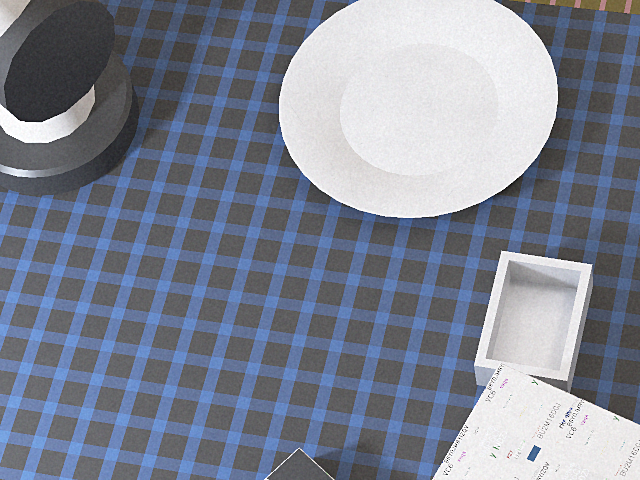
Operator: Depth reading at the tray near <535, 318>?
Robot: 5.1 feet
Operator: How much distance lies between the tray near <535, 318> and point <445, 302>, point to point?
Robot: 0.2 feet
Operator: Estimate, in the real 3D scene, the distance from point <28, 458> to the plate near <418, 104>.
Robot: 1.4 feet
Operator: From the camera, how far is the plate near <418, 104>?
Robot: 5.5 feet
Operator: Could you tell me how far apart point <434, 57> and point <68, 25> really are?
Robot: 1.0 feet
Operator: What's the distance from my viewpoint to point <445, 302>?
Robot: 5.2 feet
